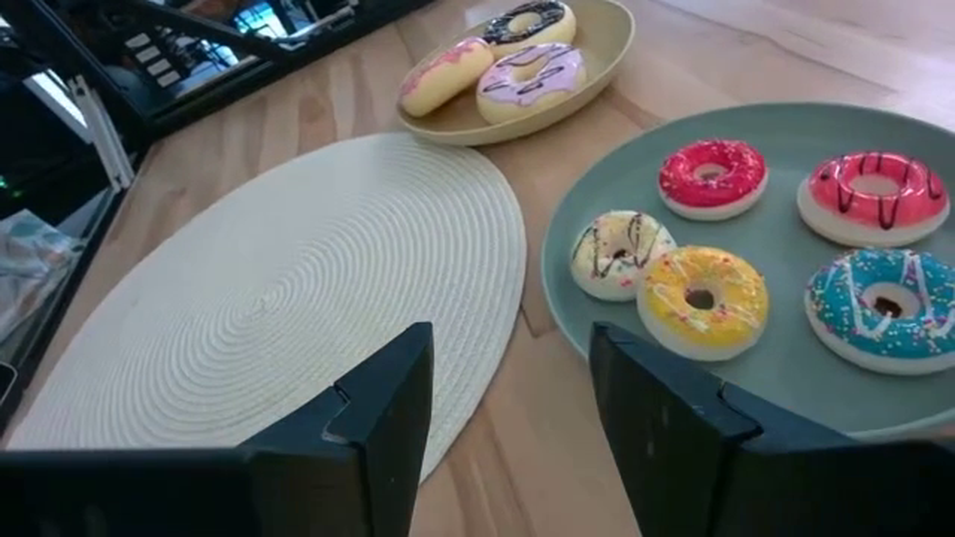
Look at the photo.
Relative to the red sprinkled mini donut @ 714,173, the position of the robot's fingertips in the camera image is lower.
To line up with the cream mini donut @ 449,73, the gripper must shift left.
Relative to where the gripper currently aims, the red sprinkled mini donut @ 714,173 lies 106 millimetres right and 17 millimetres up.
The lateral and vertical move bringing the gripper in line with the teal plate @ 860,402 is 119 millimetres right and 43 millimetres down.
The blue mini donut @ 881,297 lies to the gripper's right.
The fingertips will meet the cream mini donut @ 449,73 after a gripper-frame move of 29 millimetres left, 65 millimetres up and 285 millimetres forward.
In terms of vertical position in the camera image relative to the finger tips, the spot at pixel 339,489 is further down.
